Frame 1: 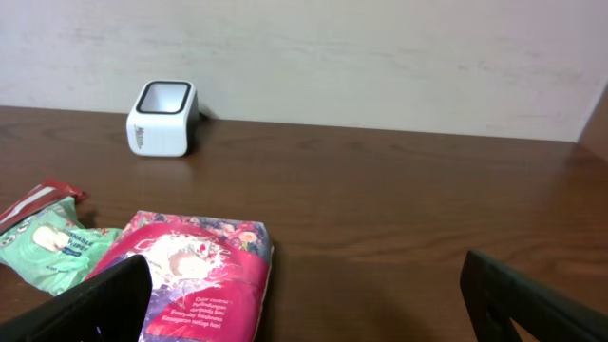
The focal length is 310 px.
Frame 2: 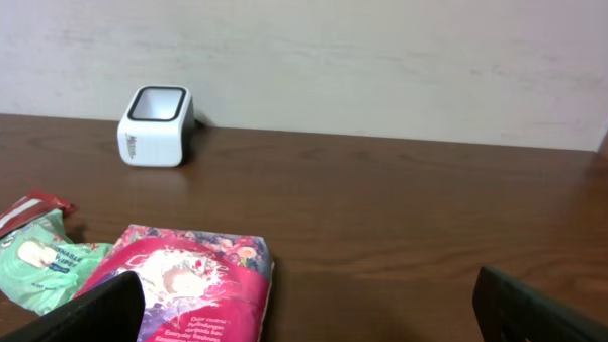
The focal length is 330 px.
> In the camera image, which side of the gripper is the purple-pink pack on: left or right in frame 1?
Left
